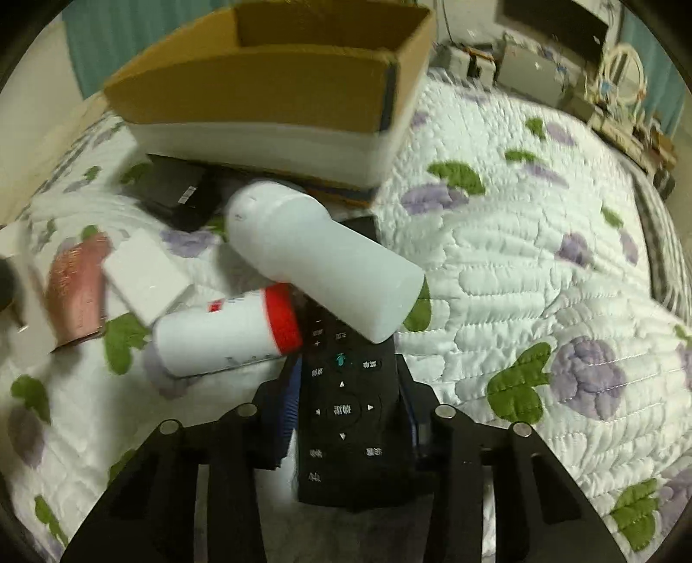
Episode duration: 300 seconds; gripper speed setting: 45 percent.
Q: What distance separates the big white bottle at [320, 256] from the camera?
A: That's 10.1 cm.
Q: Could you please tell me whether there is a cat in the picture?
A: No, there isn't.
Q: How far is the black remote control at [346, 415] from me, looking through this camera?
A: Estimated at 9.1 cm.
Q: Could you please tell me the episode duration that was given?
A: The episode duration given is 300 seconds.
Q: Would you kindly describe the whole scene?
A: A black gripper is positioned over a black remote control lying on a white quilt with purple and green patterns. Around it are white bottle-like containers, a few small items and an open cardboard box. A dark screen and a round mirror can be seen in the background.
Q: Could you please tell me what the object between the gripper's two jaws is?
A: It is a black remote control with buttons on it.
